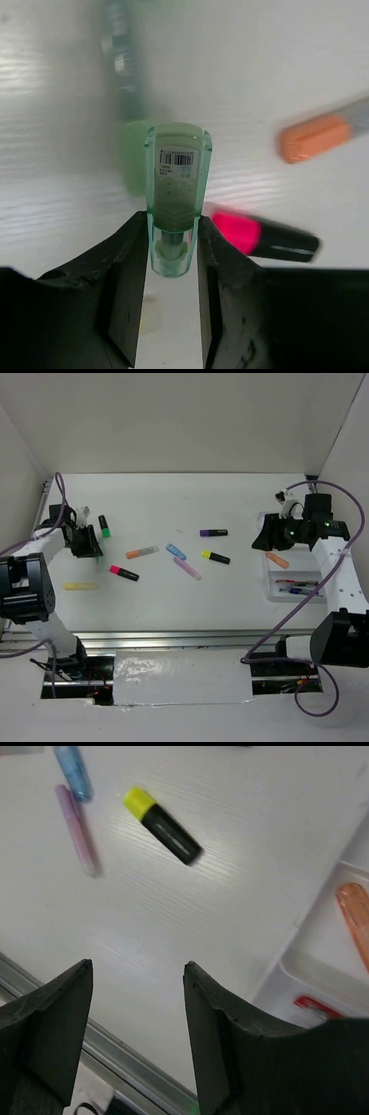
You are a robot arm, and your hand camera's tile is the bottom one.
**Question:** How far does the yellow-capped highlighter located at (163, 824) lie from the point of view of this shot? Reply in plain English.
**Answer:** The range from the camera to the yellow-capped highlighter located at (163, 824) is 32.1 centimeters.

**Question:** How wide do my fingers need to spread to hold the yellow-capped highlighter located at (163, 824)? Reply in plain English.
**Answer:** In reality, the yellow-capped highlighter located at (163, 824) is 2.8 centimeters wide.

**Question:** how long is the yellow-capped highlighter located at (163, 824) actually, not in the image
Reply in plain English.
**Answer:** In real life, the yellow-capped highlighter located at (163, 824) is about 10.9 centimeters long.

